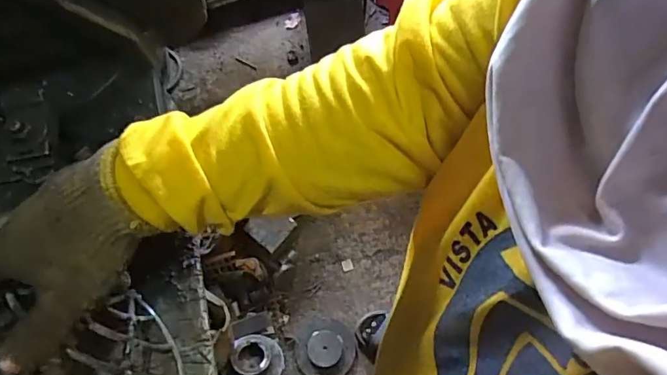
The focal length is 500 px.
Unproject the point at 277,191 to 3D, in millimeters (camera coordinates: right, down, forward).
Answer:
(-35, 2, 323)

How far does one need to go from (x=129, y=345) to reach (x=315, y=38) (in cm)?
120.1

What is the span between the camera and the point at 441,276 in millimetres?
305

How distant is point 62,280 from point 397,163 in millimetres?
216

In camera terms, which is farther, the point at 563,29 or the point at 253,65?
the point at 253,65

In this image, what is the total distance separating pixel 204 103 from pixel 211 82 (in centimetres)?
6.4

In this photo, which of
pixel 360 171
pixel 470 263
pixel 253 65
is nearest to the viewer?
pixel 470 263

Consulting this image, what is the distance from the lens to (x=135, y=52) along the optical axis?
0.421 m

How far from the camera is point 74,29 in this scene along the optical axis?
0.382m

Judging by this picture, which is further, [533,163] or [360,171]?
[360,171]

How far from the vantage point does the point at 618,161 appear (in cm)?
17.8

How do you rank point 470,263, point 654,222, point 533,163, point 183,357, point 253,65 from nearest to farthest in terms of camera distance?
1. point 654,222
2. point 533,163
3. point 470,263
4. point 183,357
5. point 253,65

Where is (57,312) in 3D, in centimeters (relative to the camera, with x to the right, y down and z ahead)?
(-16.6, 7.5, 30.8)

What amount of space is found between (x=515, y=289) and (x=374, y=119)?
0.130 meters

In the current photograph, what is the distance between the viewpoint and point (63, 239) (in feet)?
0.993

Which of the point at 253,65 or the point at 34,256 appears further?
the point at 253,65

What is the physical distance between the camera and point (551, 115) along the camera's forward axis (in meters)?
0.201

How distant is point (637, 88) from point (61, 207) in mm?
303

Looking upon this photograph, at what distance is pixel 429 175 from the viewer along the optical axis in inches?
13.35

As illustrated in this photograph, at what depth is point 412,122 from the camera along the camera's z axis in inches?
12.25

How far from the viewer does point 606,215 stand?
184mm

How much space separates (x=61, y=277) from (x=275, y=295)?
97.6 cm

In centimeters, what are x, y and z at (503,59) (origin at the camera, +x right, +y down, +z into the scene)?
(6.7, -5.1, 19.6)
